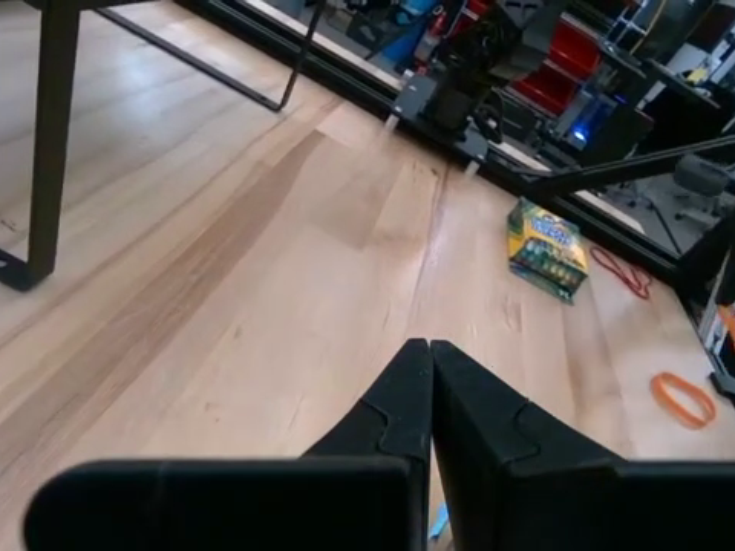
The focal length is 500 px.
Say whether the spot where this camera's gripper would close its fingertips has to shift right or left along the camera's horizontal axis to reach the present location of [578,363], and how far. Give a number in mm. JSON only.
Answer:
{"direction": "right", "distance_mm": 152}

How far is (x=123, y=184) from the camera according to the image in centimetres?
30.5

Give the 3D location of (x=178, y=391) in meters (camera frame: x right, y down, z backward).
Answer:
(-0.084, 0.051, -0.222)

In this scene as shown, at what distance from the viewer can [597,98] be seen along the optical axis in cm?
360.3

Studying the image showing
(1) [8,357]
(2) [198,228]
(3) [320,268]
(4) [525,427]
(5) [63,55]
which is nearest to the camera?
(4) [525,427]

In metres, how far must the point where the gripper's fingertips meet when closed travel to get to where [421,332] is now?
0.219

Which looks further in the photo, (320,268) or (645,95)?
(645,95)

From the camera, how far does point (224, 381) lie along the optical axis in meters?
0.235

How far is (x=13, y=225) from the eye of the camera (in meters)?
0.247

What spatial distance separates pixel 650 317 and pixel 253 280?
426 mm

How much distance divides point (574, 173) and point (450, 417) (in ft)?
1.842

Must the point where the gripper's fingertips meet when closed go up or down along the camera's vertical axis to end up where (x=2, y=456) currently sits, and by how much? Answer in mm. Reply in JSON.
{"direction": "down", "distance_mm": 43}

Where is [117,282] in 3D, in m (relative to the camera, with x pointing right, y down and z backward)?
(-0.124, 0.004, -0.250)

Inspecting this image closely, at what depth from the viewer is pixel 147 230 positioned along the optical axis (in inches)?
11.26

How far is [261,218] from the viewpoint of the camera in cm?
34.1

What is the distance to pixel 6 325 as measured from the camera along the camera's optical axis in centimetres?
21.0

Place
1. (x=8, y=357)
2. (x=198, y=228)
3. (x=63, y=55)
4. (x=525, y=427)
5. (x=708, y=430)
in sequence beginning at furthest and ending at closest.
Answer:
1. (x=708, y=430)
2. (x=198, y=228)
3. (x=8, y=357)
4. (x=63, y=55)
5. (x=525, y=427)

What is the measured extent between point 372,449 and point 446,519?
0.548 feet

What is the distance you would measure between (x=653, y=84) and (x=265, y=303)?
4030 millimetres

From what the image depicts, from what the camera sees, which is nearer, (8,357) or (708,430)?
(8,357)

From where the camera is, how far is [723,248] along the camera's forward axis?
22.30 inches

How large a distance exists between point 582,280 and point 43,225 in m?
0.417

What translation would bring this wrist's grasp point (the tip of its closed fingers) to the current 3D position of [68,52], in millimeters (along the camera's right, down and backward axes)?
(-113, -94, -58)

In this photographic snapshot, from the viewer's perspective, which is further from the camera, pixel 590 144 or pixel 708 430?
pixel 590 144

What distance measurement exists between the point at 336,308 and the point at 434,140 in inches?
12.93

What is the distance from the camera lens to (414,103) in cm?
59.9

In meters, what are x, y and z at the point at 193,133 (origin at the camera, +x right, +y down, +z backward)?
(-0.132, -0.107, -0.381)
